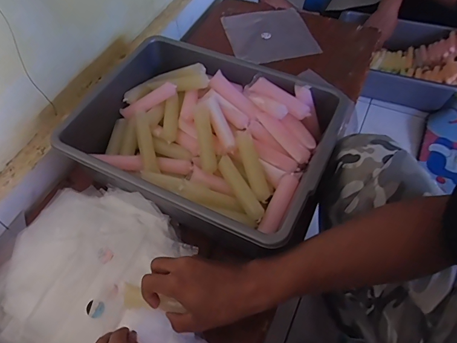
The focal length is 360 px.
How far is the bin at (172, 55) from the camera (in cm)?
59.5
